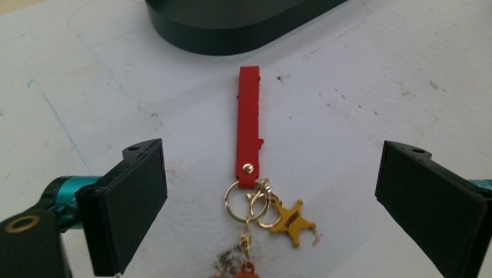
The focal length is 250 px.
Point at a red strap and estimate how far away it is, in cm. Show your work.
Pixel: (248, 124)
Endpoints: (236, 127), (257, 127)
Size in the image = 257 - 236 = 21 px
Physical size: about 1.6 cm
Depth = focal length * physical size / size in the image = 250 * 1.6 / 21 = 19.0 cm
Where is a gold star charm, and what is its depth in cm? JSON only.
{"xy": [294, 220], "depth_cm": 16.7}
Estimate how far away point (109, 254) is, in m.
0.065
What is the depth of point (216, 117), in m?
0.209
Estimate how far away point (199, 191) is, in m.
0.177
